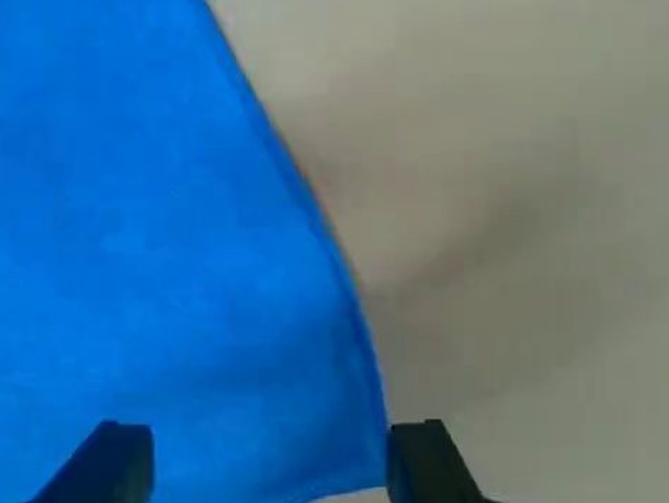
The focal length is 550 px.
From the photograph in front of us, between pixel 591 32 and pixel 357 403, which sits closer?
pixel 591 32

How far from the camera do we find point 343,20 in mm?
174

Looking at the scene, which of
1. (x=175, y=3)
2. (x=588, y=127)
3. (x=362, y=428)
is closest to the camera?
(x=175, y=3)

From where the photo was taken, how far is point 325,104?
18.0 cm

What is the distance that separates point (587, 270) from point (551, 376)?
44 mm

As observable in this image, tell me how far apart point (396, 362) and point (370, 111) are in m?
0.092

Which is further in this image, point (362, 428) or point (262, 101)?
point (362, 428)

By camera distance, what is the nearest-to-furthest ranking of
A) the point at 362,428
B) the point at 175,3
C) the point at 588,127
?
the point at 175,3, the point at 588,127, the point at 362,428

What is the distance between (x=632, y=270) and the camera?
206 millimetres

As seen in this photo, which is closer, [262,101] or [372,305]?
[262,101]

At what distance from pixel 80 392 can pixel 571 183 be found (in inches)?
7.63

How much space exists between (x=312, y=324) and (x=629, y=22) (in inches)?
5.70

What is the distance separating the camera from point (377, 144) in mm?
185

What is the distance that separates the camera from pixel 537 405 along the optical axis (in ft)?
0.719

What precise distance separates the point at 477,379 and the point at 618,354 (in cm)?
5.5

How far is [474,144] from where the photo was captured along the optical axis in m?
0.188

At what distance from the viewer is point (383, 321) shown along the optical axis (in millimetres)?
204

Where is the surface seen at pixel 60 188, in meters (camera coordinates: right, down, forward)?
(-0.092, -0.021, 0.180)

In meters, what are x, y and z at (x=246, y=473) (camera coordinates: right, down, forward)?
(-0.035, 0.089, 0.217)

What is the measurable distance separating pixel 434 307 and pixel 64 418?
146 millimetres

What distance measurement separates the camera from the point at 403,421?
0.709ft

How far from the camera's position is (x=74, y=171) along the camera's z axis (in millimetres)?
179

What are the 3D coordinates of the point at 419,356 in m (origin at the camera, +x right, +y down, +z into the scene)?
(0.032, 0.040, 0.209)
